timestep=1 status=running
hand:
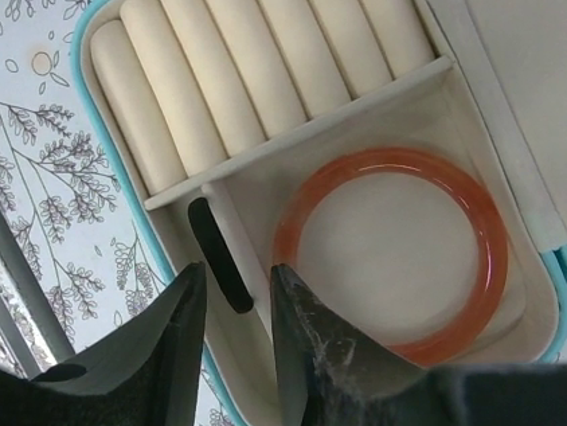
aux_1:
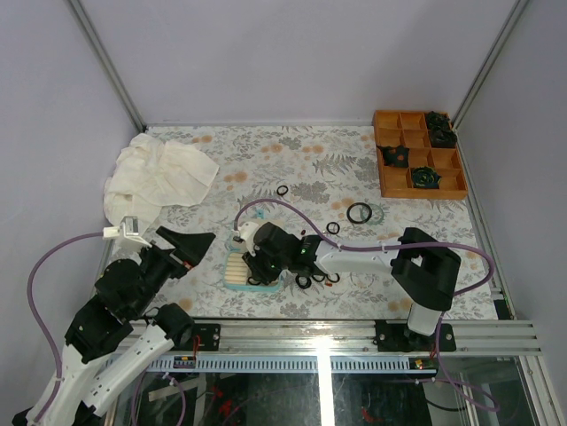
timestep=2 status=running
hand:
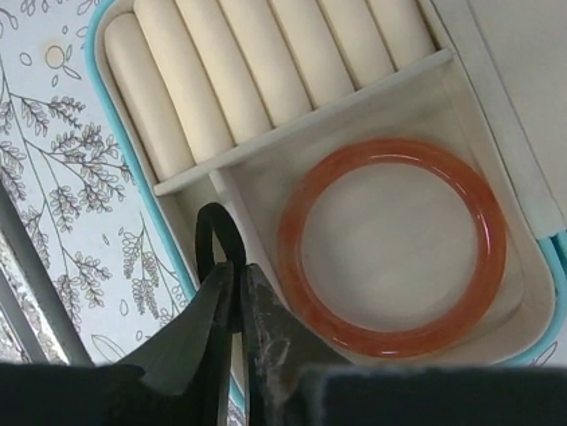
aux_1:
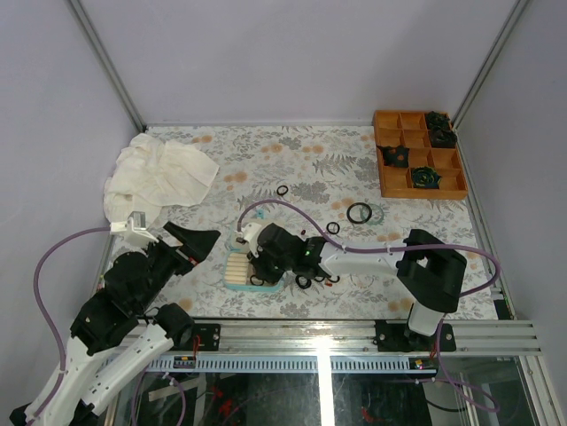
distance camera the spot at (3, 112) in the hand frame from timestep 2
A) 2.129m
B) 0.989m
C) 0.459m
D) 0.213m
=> D)
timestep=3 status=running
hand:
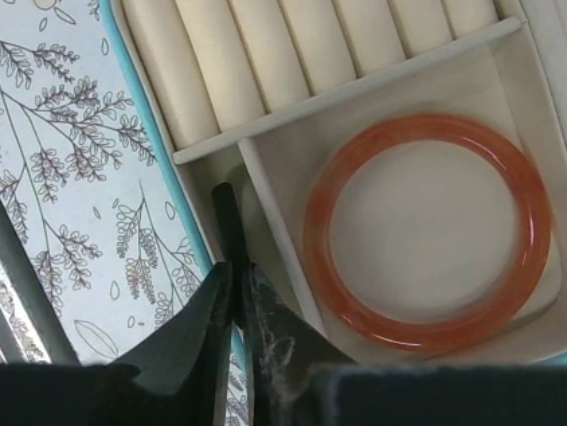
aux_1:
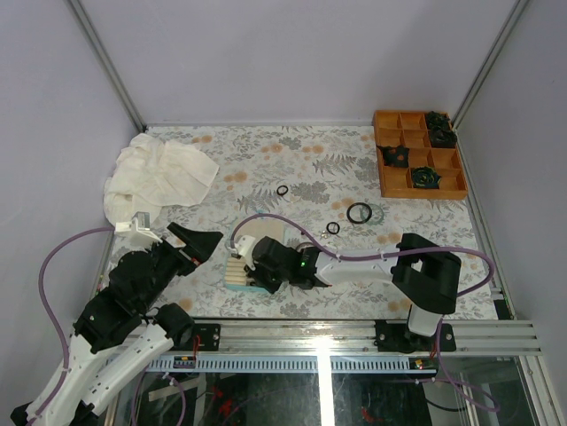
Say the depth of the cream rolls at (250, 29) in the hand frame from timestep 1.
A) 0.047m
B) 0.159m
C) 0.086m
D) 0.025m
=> B)
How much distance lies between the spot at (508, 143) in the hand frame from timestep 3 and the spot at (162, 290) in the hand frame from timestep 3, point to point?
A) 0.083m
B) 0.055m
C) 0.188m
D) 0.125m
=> D)
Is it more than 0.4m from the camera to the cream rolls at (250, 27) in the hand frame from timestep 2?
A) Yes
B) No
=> B)
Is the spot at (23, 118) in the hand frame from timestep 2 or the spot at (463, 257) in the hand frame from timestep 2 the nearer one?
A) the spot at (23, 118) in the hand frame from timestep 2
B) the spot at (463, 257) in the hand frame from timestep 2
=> B)
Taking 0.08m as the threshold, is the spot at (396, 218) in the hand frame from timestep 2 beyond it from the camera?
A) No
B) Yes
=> B)
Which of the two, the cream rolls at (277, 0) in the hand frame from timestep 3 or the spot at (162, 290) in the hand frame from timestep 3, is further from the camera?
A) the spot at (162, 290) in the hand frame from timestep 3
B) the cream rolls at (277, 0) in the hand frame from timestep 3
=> A)
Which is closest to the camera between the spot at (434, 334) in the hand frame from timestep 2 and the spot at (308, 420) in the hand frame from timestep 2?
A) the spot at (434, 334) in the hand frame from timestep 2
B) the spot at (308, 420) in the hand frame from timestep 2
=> B)
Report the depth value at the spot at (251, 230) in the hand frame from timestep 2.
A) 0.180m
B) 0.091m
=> A)
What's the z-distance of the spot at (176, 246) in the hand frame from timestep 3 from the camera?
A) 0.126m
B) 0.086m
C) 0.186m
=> C)
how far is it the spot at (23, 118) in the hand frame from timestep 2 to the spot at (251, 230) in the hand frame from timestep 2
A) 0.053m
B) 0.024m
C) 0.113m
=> C)
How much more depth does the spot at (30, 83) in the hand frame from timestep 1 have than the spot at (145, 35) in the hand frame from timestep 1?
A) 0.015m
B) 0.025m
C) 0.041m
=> C)
